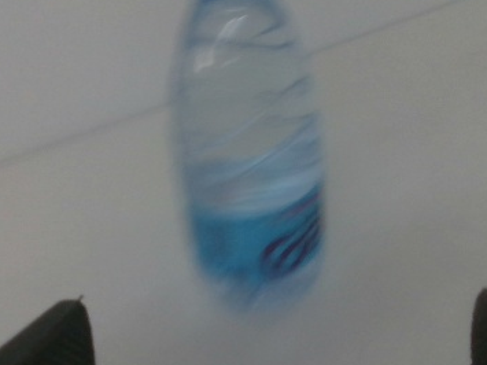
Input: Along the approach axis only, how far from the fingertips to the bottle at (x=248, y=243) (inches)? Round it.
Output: It's 6 in.
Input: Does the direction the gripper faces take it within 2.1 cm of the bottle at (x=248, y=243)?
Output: nope
